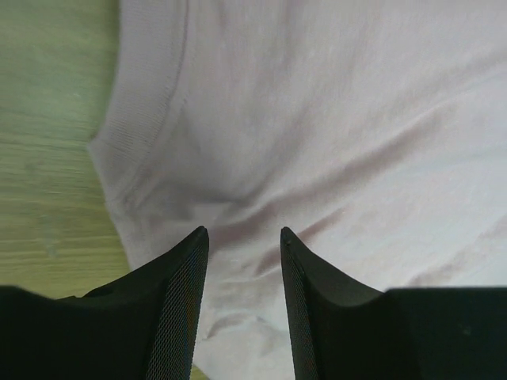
Does the ribbed neckband fall inside the left half of the frame? Answer: yes
If this photo were printed on thin paper, held up to a light and viewed from the back, on which side would the ribbed neckband be: left or right? Answer: right
